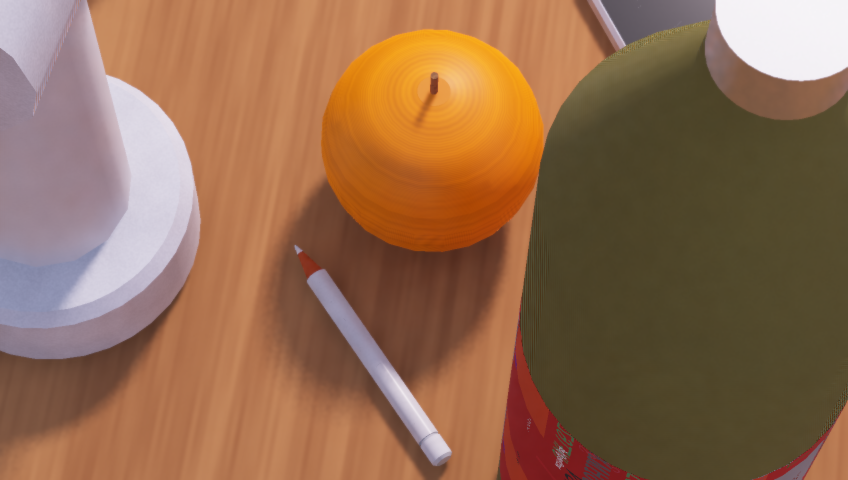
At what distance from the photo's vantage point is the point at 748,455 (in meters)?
0.504

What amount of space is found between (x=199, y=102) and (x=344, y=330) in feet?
0.340

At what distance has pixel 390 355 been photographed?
0.703 meters

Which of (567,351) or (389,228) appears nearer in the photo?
(567,351)

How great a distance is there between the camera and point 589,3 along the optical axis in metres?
0.759

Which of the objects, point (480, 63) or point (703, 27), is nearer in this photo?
point (703, 27)

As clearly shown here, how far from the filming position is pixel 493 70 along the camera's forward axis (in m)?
0.678

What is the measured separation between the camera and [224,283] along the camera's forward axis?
71.4 cm

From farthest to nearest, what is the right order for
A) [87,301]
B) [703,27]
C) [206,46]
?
1. [206,46]
2. [87,301]
3. [703,27]

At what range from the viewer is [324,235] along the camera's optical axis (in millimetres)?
722

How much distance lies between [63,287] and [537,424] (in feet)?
0.637

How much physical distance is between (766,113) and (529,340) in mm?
133

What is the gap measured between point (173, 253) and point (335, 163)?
0.060m

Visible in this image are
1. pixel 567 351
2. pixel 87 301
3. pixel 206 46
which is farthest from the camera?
pixel 206 46

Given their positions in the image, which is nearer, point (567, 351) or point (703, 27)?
point (703, 27)

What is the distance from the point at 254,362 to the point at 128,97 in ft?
0.322

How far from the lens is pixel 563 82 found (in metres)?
0.748

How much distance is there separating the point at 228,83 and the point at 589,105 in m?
0.303

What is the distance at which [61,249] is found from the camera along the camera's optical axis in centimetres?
66.9

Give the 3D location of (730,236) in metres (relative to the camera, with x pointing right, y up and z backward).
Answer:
(0.063, 0.001, -0.431)

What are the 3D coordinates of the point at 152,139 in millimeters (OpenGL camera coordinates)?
(-90, 33, -697)

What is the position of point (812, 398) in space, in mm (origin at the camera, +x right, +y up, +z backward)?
(88, -36, -479)

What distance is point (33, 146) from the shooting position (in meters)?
0.605
